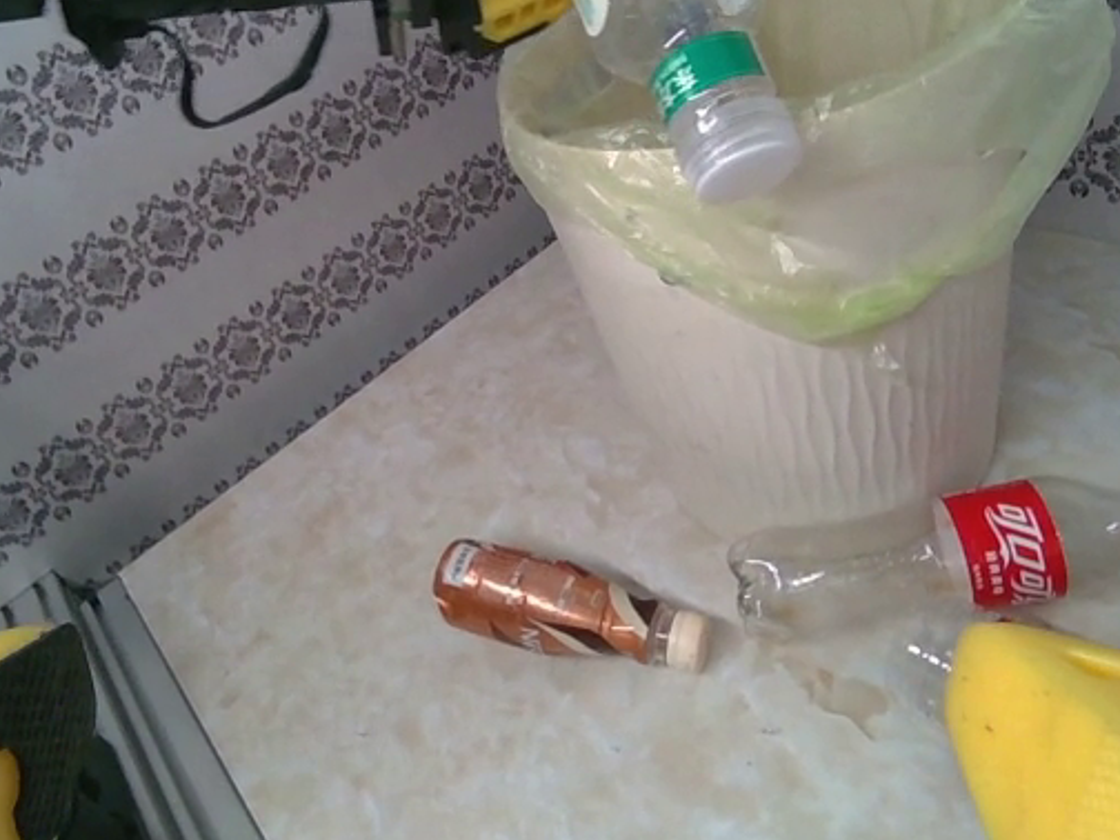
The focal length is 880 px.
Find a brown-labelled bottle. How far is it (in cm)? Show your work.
Position in the image: (556, 601)
Opposite edges: (433, 575), (708, 648)
Size in the image = sqrt((708 - 433)**2 + (648 - 575)**2) = 285 px
True size ~ 16.7 cm
Distance from the camera = focal length * true size / size in the image = 880 * 16.7 / 285 = 51.6 cm
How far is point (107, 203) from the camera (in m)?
0.709
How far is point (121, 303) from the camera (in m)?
0.740
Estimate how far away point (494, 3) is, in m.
0.347
